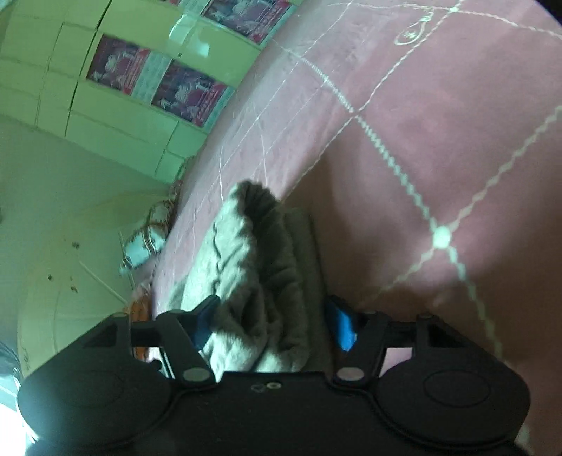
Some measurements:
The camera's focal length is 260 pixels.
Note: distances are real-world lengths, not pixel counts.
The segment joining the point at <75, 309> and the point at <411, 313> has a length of 149.3 cm.
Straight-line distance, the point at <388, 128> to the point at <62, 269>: 161.6 cm.
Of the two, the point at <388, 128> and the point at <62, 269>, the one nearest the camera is the point at <388, 128>.
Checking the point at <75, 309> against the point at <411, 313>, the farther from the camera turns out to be the point at <75, 309>.
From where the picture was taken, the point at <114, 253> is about 138.2 cm away.
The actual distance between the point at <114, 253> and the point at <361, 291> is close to 163.2 cm.
